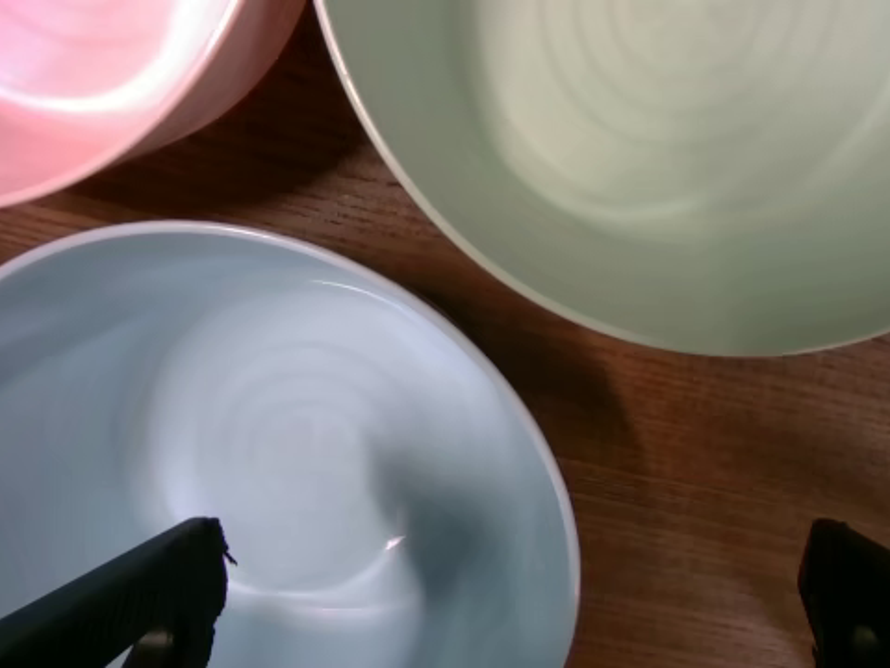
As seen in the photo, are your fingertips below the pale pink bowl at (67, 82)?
Yes.
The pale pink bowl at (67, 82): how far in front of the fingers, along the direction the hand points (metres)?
Around 0.066 metres to go.
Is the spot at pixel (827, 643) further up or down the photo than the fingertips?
In the photo, the spot at pixel (827, 643) appears further down.
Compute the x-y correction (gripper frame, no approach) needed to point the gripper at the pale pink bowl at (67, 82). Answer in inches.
It's 3.7 inches to the left and 2.6 inches up.
